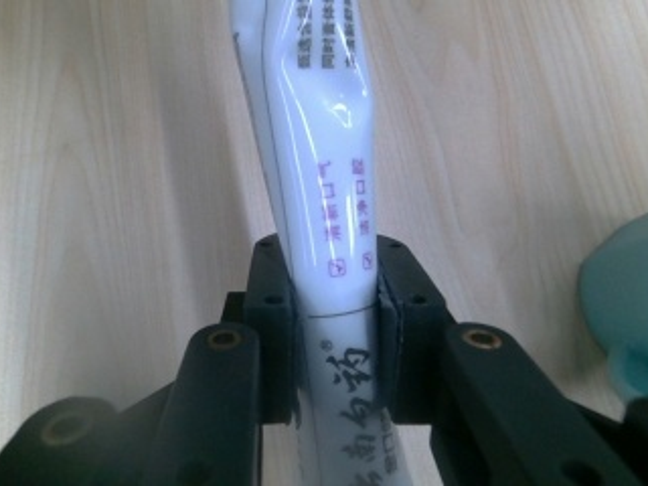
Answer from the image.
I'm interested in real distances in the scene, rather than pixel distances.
- Give me the direct distance from the point at (252, 329) to the point at (373, 39).
- 7.2 inches
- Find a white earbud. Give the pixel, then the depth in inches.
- white earbud not visible
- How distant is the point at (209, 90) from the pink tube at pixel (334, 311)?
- no pink tube visible
